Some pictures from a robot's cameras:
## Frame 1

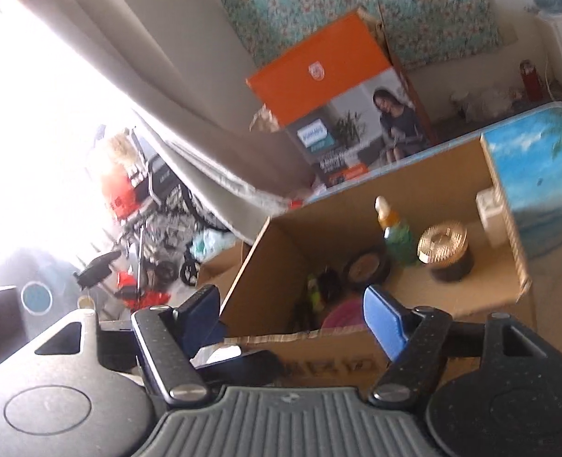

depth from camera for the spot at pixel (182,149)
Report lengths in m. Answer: roughly 1.50 metres
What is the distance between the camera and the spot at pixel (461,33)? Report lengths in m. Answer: roughly 1.32 metres
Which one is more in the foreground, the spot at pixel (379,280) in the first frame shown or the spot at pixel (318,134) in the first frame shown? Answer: the spot at pixel (379,280) in the first frame shown
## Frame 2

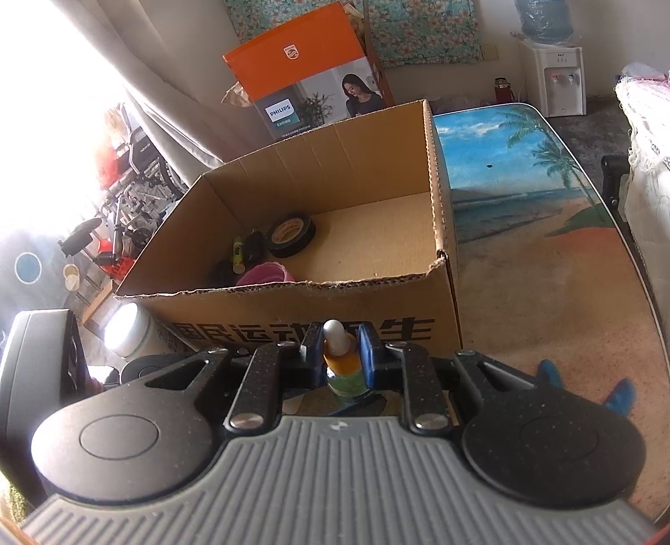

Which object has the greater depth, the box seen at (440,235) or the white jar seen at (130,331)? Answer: the white jar
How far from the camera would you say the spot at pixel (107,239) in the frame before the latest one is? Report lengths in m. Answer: roughly 2.31 metres
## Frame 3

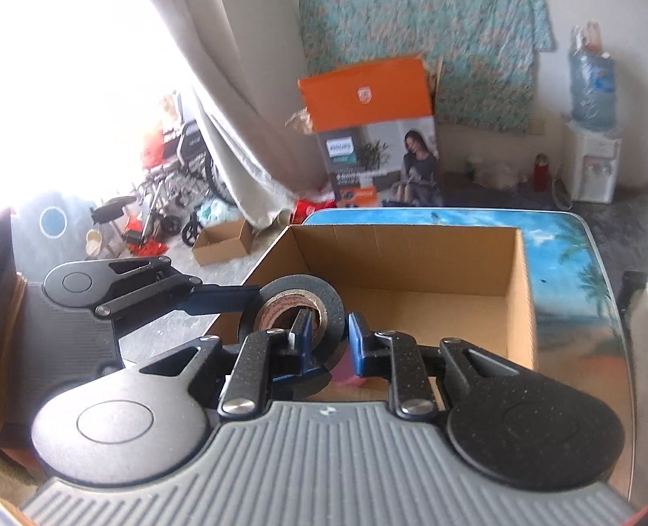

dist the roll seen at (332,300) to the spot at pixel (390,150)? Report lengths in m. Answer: roughly 1.04 metres
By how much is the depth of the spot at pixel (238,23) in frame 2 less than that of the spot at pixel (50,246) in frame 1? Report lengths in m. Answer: 0.64 metres
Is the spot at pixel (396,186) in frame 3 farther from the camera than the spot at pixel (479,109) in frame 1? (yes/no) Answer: no
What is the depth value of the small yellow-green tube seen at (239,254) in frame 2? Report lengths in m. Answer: roughly 0.42 metres
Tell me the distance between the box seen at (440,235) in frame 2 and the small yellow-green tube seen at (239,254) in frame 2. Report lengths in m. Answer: roughly 0.33 metres
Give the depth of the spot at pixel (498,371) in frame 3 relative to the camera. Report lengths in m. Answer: roughly 0.07 metres
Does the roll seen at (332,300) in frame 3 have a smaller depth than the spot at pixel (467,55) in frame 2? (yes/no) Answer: yes
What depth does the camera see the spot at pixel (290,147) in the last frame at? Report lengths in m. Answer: roughly 1.51 metres
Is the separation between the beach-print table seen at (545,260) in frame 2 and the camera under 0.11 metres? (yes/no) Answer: no
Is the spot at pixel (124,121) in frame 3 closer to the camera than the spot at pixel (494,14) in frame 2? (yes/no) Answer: no
